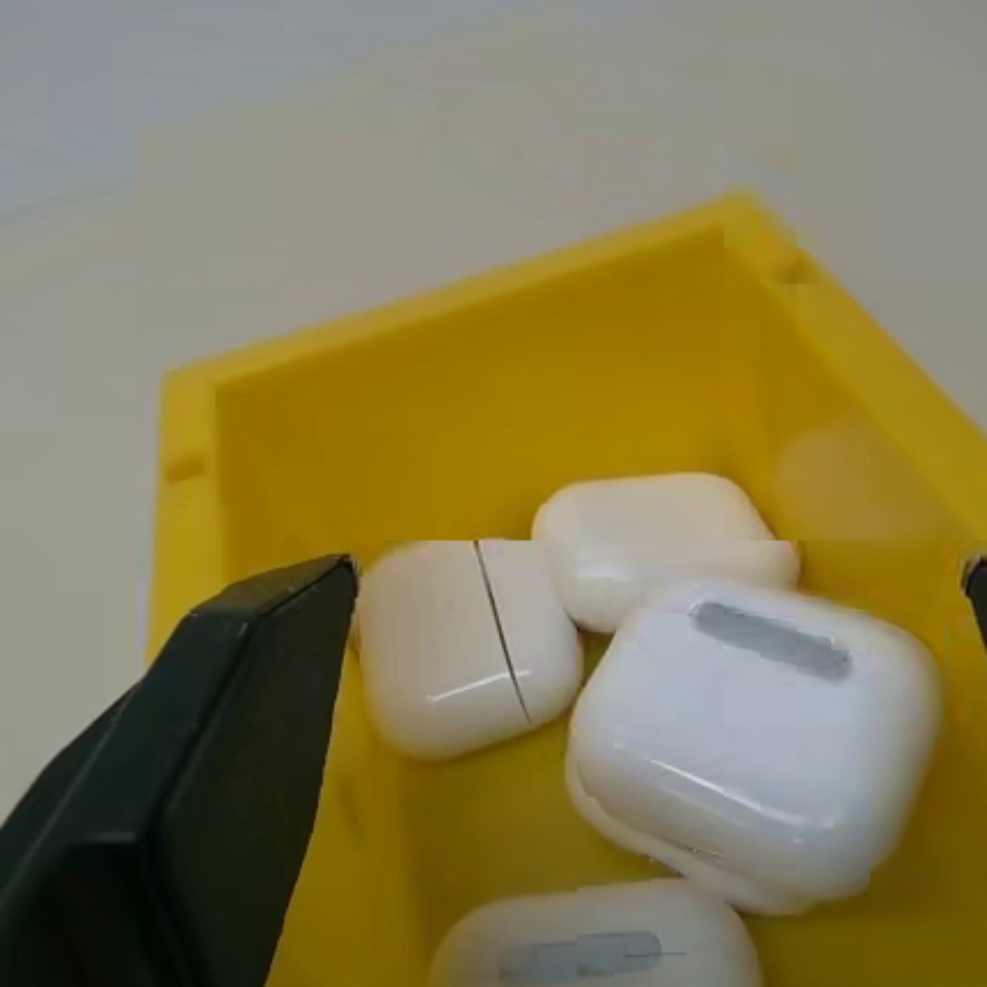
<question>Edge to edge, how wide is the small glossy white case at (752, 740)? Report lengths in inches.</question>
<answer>2.0 in.</answer>
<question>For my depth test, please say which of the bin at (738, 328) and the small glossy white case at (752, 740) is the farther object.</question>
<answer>The bin.</answer>
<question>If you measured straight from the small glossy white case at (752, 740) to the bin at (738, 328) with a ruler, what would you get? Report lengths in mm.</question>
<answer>82 mm.</answer>
